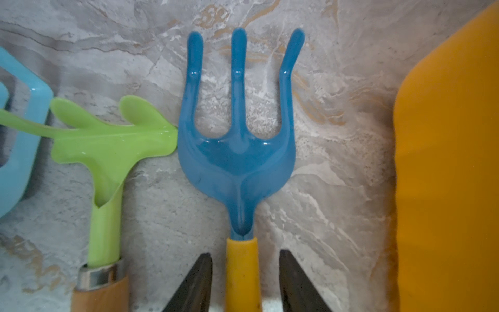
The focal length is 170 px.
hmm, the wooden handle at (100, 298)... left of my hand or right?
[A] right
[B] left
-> [B] left
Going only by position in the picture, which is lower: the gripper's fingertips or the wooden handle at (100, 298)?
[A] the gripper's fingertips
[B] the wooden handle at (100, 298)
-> [B] the wooden handle at (100, 298)
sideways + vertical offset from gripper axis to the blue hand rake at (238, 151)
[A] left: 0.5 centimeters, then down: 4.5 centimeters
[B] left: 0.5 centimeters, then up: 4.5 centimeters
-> [B] left: 0.5 centimeters, then up: 4.5 centimeters
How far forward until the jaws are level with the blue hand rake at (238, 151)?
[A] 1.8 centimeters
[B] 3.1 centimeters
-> [B] 3.1 centimeters
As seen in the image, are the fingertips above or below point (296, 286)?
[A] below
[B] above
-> [B] above
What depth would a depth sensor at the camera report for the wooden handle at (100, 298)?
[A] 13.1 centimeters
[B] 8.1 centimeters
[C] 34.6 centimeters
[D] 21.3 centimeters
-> [B] 8.1 centimeters
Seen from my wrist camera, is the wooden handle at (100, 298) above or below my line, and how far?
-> Down: 0.3 centimeters
